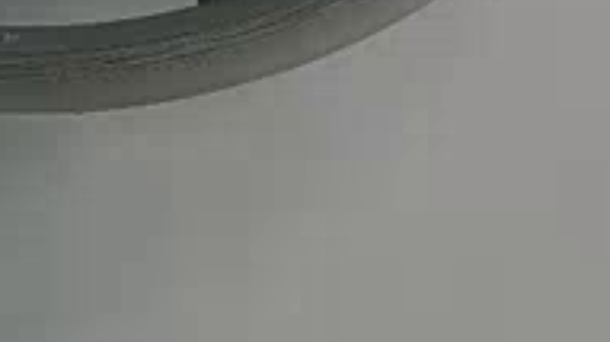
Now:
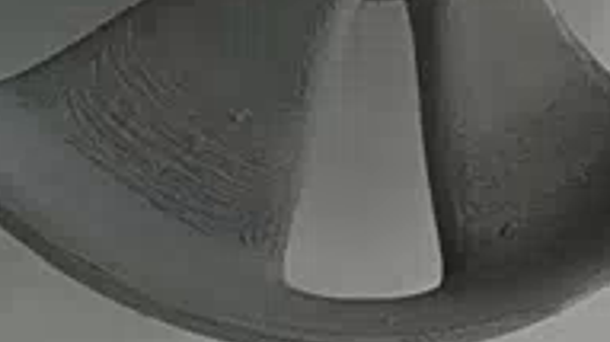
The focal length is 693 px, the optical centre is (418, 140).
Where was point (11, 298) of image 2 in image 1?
out of view
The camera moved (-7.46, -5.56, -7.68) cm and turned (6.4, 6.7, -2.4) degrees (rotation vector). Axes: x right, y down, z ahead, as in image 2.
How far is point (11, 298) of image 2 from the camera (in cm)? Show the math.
Same point in image 1: out of view, so can't triangulate
Estimated depth ≈ 27.2 cm
